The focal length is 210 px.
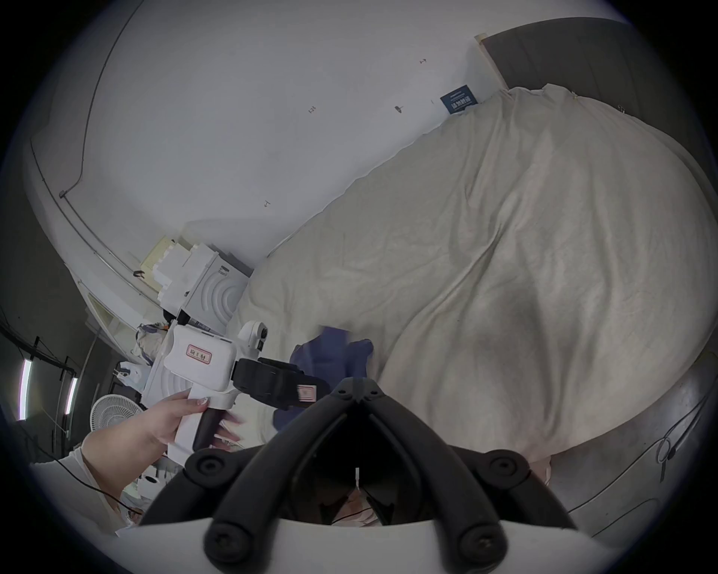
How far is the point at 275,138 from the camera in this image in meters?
0.942

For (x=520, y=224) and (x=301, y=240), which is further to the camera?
(x=301, y=240)

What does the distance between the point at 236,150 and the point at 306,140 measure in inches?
18.00

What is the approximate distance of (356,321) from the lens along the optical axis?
41.6cm

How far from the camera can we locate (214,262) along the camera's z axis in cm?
138.7

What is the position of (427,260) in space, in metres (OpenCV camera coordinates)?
(0.126, -0.049, 0.376)

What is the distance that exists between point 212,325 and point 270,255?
0.628 meters

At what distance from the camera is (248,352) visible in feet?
0.795

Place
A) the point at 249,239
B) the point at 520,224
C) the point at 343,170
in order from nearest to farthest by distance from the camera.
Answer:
the point at 520,224, the point at 343,170, the point at 249,239

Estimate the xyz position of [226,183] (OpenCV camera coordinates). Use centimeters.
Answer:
(-88.7, -69.5, 113.4)

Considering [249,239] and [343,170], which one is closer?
[343,170]

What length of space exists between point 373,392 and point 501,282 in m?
0.261

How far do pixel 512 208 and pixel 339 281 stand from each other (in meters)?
0.417

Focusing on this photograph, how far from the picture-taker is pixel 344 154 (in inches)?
40.15

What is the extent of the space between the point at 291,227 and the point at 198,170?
2.709 feet

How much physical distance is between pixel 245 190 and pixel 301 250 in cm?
73.4

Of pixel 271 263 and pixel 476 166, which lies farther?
pixel 271 263

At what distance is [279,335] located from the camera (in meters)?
0.599

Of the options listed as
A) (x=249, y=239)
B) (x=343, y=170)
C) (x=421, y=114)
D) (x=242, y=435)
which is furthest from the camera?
(x=249, y=239)

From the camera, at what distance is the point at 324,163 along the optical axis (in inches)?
41.80

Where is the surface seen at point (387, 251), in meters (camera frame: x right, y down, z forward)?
(0.063, -0.081, 0.472)

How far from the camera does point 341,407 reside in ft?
0.247

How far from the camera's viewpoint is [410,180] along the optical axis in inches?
23.75
